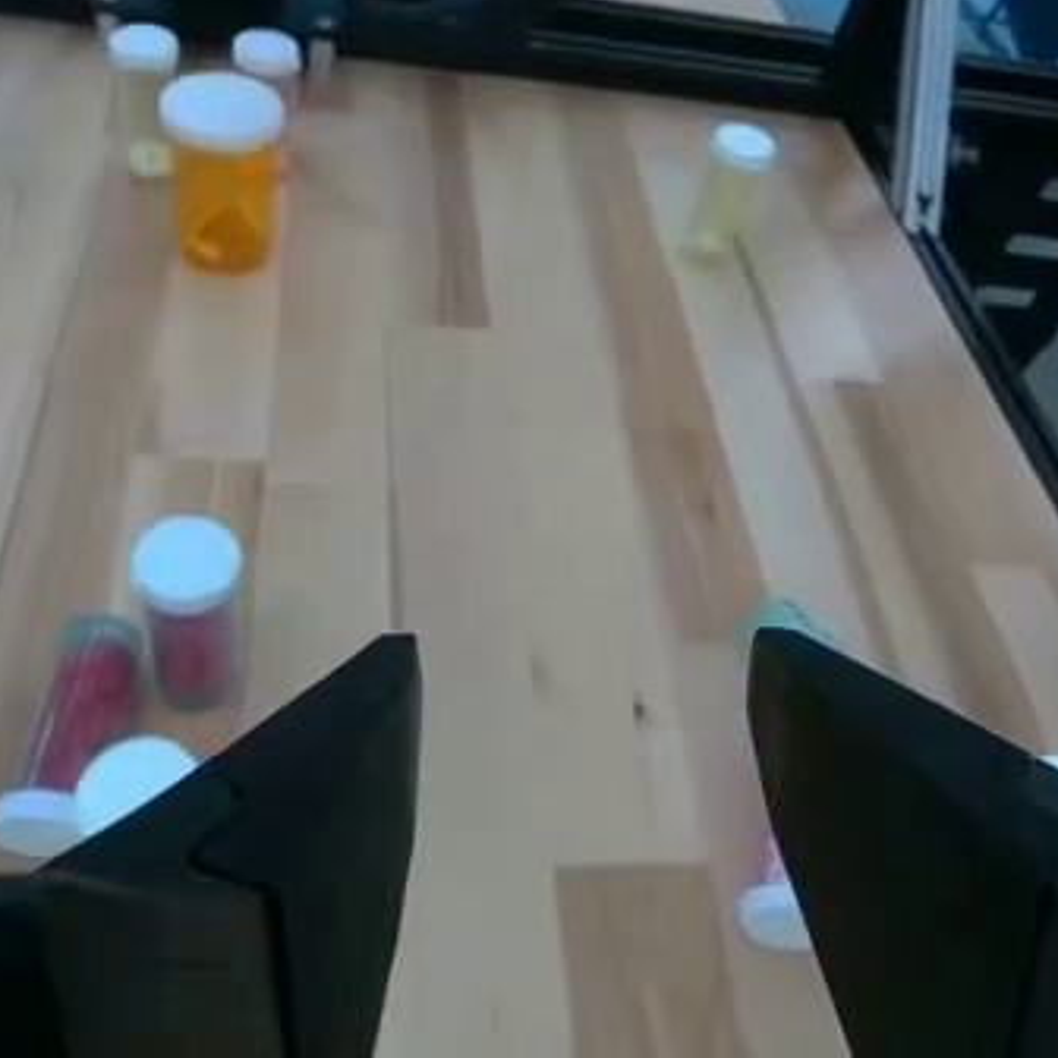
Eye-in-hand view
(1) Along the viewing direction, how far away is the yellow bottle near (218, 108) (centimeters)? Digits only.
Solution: 38.2
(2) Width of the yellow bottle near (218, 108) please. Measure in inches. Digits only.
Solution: 1.5
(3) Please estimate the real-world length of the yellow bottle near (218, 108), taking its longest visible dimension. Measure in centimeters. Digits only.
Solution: 7.6
